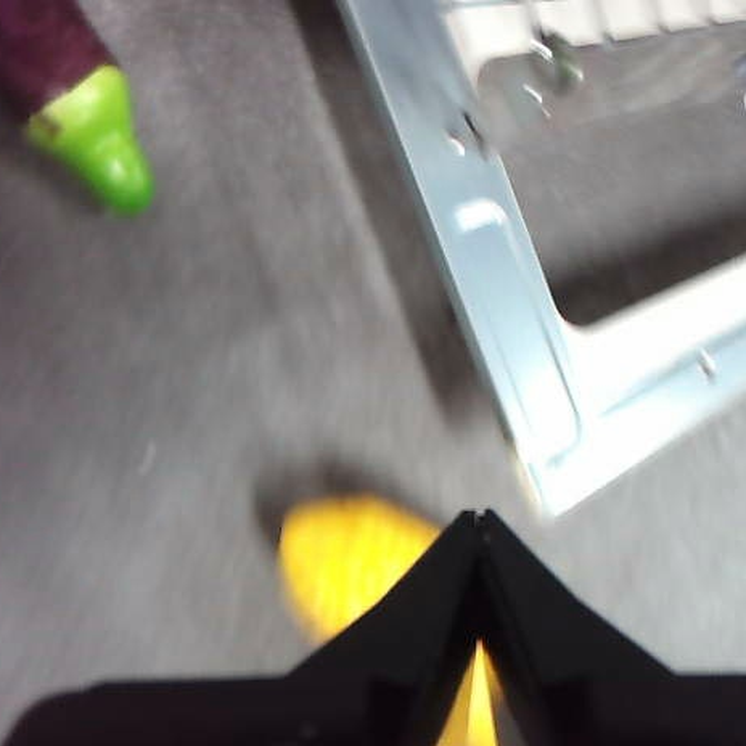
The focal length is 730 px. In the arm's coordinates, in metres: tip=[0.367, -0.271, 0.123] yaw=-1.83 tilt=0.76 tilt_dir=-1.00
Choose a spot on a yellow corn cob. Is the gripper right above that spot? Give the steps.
Yellow corn cob: at (346, 557)
Where the gripper would land: (320, 547)
Gap right in the image ≈ 0.006 m
Gap up in the image ≈ -0.003 m
Image right, in the arm's axes = (cos(yaw), sin(yaw)) = (cos(-1.83), sin(-1.83)) = (-0.256, -0.967)
Image up, in the arm's axes = (-sin(yaw), cos(yaw)) = (0.967, -0.256)
Move = gap right × image right + gap up × image up = 0.006 × (-0.256, -0.967) + (-0.003) × (0.967, -0.256) = (-0.004, -0.005) m
New position = tip + move = (0.367, -0.271) + (-0.004, -0.005) = (0.363, -0.276) m
Distance to move = √((-0.004)² + (-0.005)²) = 0.006 m
Lined up (within 0.02 m)? 0.006 < 0.02, so yes
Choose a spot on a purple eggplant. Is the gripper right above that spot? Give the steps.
Purple eggplant: at (63, 63)
Where the gripper would land: (320, 547)
Gap right in the image ≈ -0.067 m
Gap up in the image ≈ 0.111 m
Image right, in the arm's axes = (cos(yaw), sin(yaw)) = (cos(-1.83), sin(-1.83)) = (-0.256, -0.967)
Image up, in the arm's axes = (-sin(yaw), cos(yaw)) = (0.967, -0.256)
Move = gap right × image right + gap up × image up = -0.067 × (-0.256, -0.967) + 0.111 × (0.967, -0.256) = (0.124, 0.036) m
New position = tip + move = (0.367, -0.271) + (0.124, 0.036) = (0.491, -0.235) m
Distance to move = √(0.124² + 0.036²) = 0.129 m
Lined up (within 0.02 m)? 0.129 ≥ 0.02, so no
